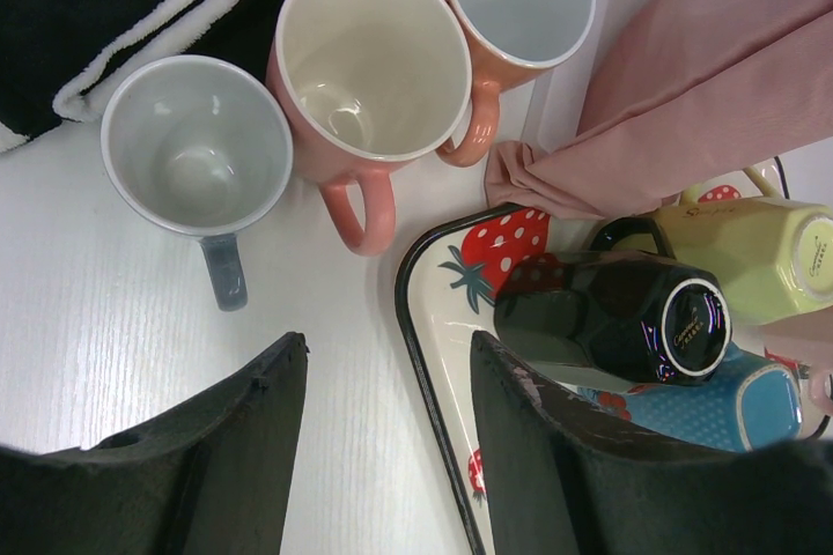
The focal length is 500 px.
Prompt: Moving the salmon-pink ceramic mug at (369, 60) toward the black mug at (611, 318): is that a move to the left or to the right in this view? Format: JSON
Response: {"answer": "right"}

Prompt: To close up the space between the gripper and the blue mug at (734, 415), which way should the gripper move sideways? Format: JSON
Response: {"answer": "right"}

Prompt: are your jaws left of the yellow mug at (765, 239)? Format: JSON
Response: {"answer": true}

Prompt: Against the salmon-pink ceramic mug at (369, 60), is the blue mug at (734, 415) down or up in the picture? Format: JSON
Response: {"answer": "down"}

Prompt: If the camera-carrying gripper advances 3 centimeters, do the fingertips travel past the point even with the black mug at (611, 318)? Format: JSON
Response: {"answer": false}

Prompt: Which vertical direction in the image is the salmon-pink ceramic mug at (369, 60) from the black mug at (611, 318)? Answer up or down. Format: JSON
Response: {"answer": "up"}

